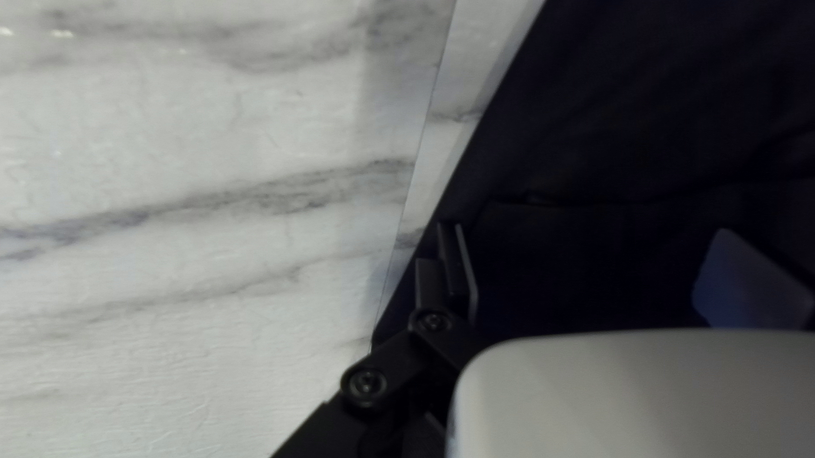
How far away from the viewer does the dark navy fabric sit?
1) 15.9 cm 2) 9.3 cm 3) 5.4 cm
1)
